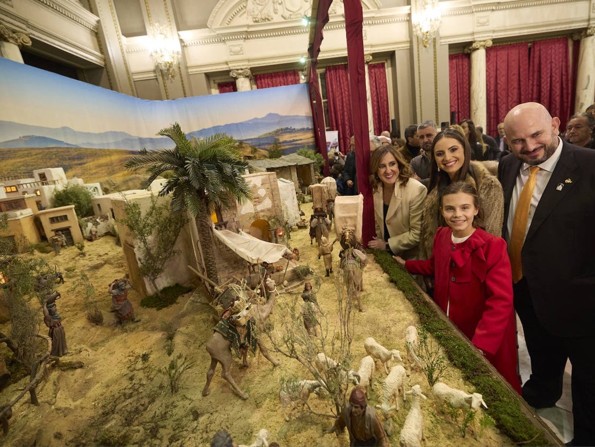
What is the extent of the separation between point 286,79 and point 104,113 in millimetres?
9117

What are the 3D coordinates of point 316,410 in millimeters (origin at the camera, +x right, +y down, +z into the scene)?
(195, 1970, 3065)

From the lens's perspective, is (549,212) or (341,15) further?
(341,15)

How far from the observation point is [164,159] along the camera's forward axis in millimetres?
5355

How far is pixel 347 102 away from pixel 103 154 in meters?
12.4

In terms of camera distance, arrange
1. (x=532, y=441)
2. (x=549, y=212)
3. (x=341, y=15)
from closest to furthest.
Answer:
(x=532, y=441) → (x=549, y=212) → (x=341, y=15)

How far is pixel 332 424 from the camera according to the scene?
9.50 ft

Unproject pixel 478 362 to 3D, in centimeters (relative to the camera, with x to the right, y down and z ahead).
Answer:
(184, 141, 299)

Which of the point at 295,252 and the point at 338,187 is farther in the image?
the point at 338,187

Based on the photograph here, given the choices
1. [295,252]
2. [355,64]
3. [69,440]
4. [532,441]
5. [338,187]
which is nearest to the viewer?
[532,441]

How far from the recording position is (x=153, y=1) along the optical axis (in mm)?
13569

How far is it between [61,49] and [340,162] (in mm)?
12092

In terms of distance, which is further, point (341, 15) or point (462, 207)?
point (341, 15)

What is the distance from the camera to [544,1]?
1480 centimetres

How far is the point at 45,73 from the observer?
867cm

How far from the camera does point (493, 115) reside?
659 inches

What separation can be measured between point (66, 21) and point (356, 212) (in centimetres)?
1363

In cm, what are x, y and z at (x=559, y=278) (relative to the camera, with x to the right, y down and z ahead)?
(254, 54, 288)

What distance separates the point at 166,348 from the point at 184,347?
0.34 m

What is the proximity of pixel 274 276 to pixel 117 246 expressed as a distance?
6.65 metres

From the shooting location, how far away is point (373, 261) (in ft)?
19.1

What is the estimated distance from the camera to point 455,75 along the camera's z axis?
633 inches

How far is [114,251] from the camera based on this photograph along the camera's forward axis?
9.29 metres
